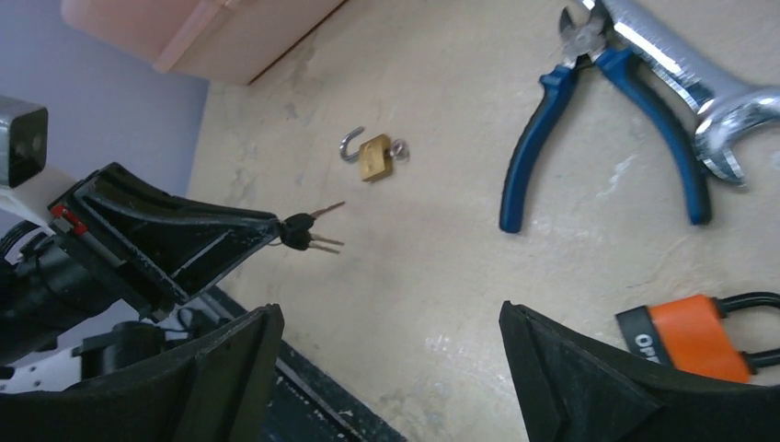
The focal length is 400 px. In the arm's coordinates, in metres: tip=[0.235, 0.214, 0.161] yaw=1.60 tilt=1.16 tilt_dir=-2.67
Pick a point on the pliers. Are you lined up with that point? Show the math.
Pliers: pixel (589, 51)
Spot straight below the gripper: (554, 295)
Offset right in the image ≈ 0.038 m
Offset up in the image ≈ 0.144 m
Image right, in the arm's axes = (cos(yaw), sin(yaw)) = (cos(1.60), sin(1.60)) = (-0.029, 1.000)
Image up, in the arm's axes = (-sin(yaw), cos(yaw)) = (-1.000, -0.029)
Move = offset right · image right + offset up · image up = 0.038 · (-0.029, 1.000) + 0.144 · (-1.000, -0.029) = (-0.145, 0.034) m
New position = tip + move = (0.235, 0.214) + (-0.145, 0.034) = (0.090, 0.248) m
Length of the move = √((-0.145)² + 0.034²) = 0.149 m
Lined up (within 0.02 m)? 0.149 ≥ 0.02, so no
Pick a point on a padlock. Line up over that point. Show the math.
Padlock: pixel (672, 331)
Spot straight below the gripper: (554, 295)
Offset right in the image ≈ 0.065 m
Offset up in the image ≈ -0.017 m
Image right, in the arm's axes = (cos(yaw), sin(yaw)) = (cos(1.60), sin(1.60)) = (-0.029, 1.000)
Image up, in the arm's axes = (-sin(yaw), cos(yaw)) = (-1.000, -0.029)
Move = offset right · image right + offset up · image up = 0.065 · (-0.029, 1.000) + (-0.017) · (-1.000, -0.029) = (0.015, 0.065) m
New position = tip + move = (0.235, 0.214) + (0.015, 0.065) = (0.250, 0.279) m
Length of the move = √(0.015² + 0.065²) = 0.067 m
Lined up before moving (within 0.02 m)? 0.067 ≥ 0.02, so no
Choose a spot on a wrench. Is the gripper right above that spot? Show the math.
Wrench: pixel (732, 105)
Spot straight below the gripper: (554, 295)
Offset right in the image ≈ 0.099 m
Offset up in the image ≈ 0.093 m
Image right, in the arm's axes = (cos(yaw), sin(yaw)) = (cos(1.60), sin(1.60)) = (-0.029, 1.000)
Image up, in the arm's axes = (-sin(yaw), cos(yaw)) = (-1.000, -0.029)
Move = offset right · image right + offset up · image up = 0.099 · (-0.029, 1.000) + 0.093 · (-1.000, -0.029) = (-0.096, 0.096) m
New position = tip + move = (0.235, 0.214) + (-0.096, 0.096) = (0.139, 0.310) m
Length of the move = √((-0.096)² + 0.096²) = 0.136 m
Lined up (within 0.02 m)? 0.136 ≥ 0.02, so no
